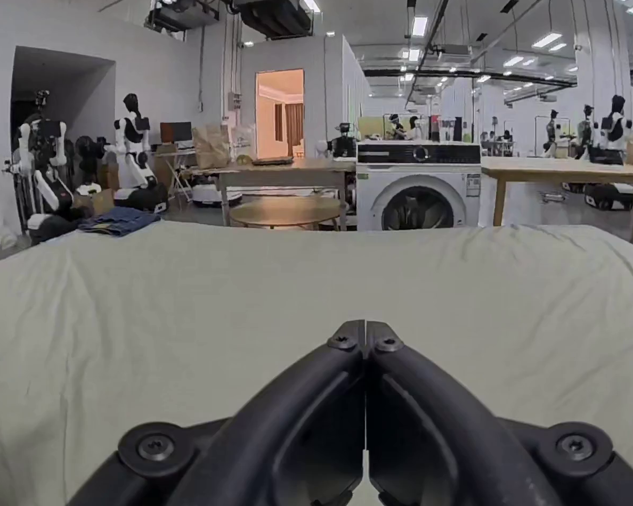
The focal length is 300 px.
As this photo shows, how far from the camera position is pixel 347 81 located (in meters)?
5.96

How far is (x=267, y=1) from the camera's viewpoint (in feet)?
12.89

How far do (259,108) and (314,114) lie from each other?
1415 millimetres

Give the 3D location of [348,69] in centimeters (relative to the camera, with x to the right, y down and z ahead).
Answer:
(62.7, -414.6, 599.0)

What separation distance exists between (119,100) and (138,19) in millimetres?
2234

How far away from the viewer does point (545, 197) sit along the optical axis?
3.42 m

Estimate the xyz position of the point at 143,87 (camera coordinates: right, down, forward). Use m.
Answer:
(-3.239, -2.708, 4.339)

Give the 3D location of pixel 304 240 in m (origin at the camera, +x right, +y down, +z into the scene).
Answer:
(-0.037, -0.037, 0.925)

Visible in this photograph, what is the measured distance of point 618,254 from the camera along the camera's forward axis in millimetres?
543

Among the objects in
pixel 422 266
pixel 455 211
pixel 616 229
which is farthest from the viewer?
pixel 616 229

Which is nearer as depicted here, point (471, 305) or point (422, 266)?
point (471, 305)

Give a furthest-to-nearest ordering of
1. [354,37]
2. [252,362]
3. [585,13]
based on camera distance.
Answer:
[354,37] > [585,13] > [252,362]

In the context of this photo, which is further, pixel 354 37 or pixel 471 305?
pixel 354 37

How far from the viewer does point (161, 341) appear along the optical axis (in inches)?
17.95

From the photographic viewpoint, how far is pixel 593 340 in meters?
0.33

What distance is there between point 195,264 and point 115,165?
15.470ft

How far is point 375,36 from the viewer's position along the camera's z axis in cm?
691.2

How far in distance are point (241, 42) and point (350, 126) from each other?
4887mm

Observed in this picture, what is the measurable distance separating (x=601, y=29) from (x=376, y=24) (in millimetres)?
5999

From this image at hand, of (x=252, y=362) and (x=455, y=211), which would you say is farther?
(x=455, y=211)

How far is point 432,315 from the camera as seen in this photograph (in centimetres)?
49.2

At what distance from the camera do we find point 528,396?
0.29 metres

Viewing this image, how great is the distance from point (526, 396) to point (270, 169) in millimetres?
1482
